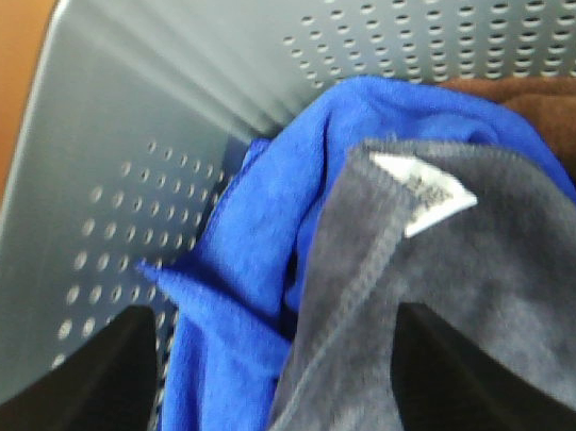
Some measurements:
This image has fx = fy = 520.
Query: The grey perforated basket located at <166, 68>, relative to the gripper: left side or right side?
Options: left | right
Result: left
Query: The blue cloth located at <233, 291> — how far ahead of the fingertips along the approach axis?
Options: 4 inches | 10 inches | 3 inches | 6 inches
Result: 3 inches
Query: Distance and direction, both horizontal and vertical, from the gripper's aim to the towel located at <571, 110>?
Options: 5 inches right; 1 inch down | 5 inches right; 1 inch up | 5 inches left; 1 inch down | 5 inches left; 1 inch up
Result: 5 inches right; 1 inch up
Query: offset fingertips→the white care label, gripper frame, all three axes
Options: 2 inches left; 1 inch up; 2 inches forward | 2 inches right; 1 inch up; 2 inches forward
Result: 2 inches right; 1 inch up; 2 inches forward
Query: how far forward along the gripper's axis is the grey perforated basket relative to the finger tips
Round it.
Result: 3 inches
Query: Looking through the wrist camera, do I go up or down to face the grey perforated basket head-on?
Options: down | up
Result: up
